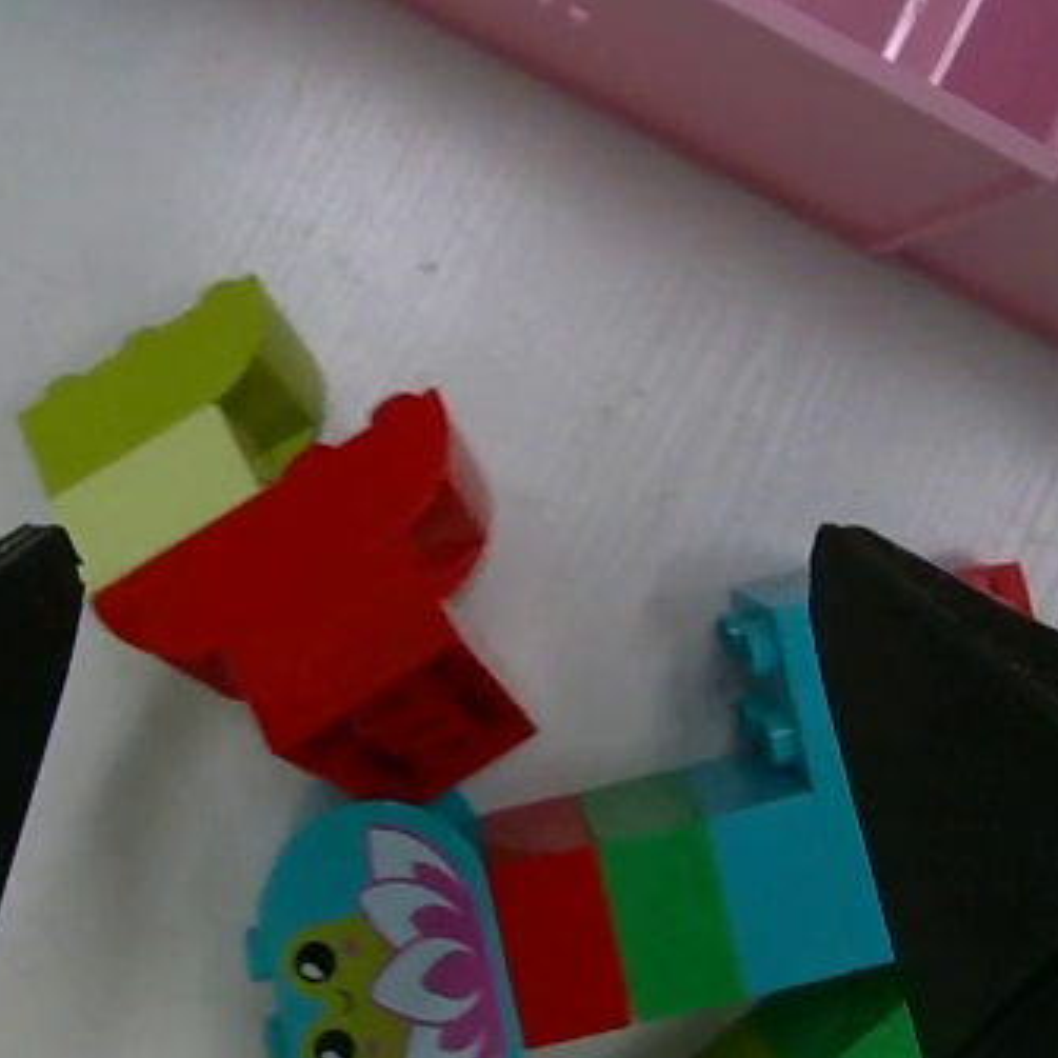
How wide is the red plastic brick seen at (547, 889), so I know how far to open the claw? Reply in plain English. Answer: The true width of the red plastic brick seen at (547, 889) is 1.8 centimeters.
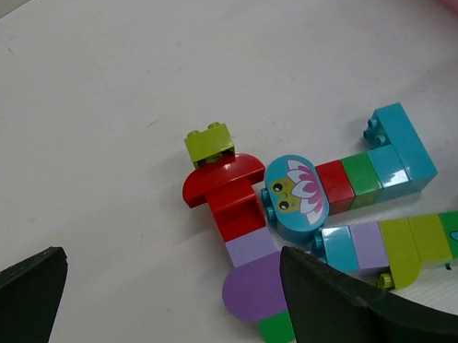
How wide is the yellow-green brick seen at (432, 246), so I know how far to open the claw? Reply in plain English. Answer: The true width of the yellow-green brick seen at (432, 246) is 2.0 centimeters.
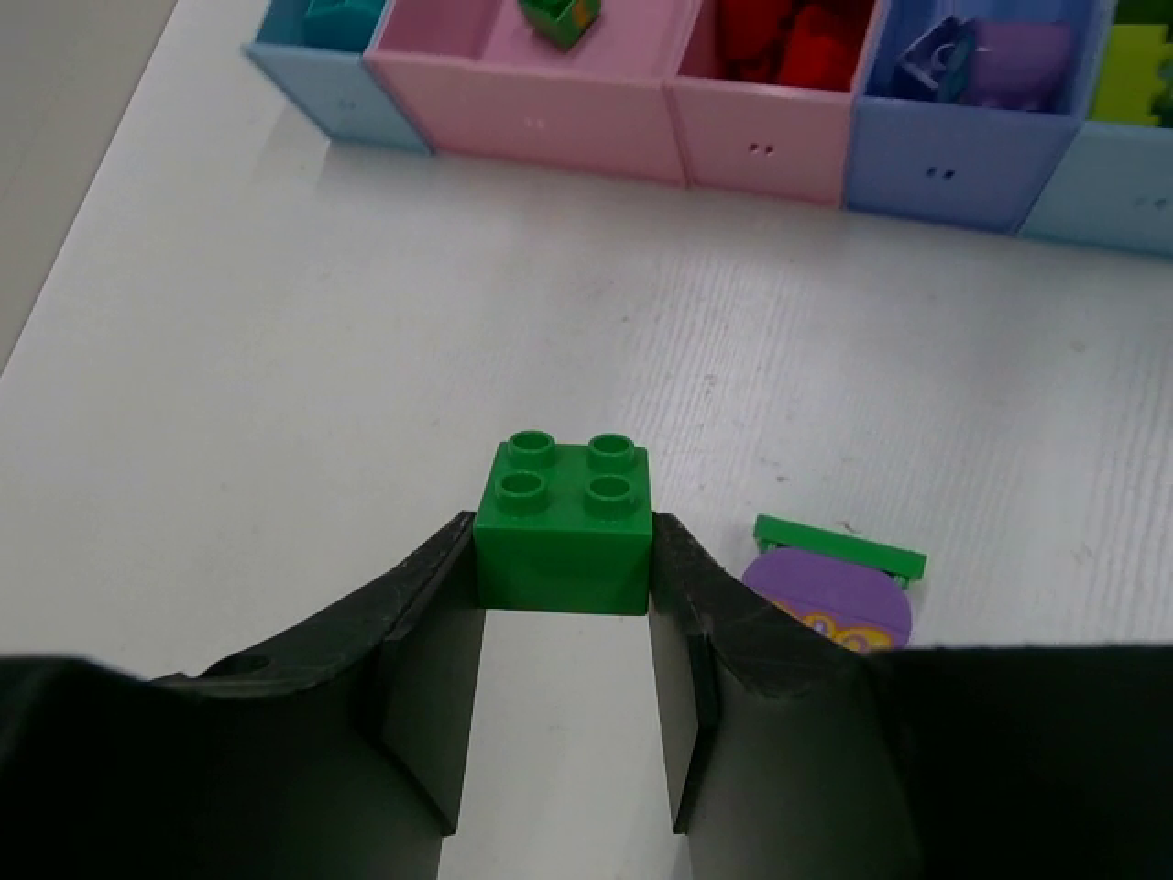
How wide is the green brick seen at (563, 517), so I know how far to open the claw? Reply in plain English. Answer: The true width of the green brick seen at (563, 517) is 3.2 centimeters.
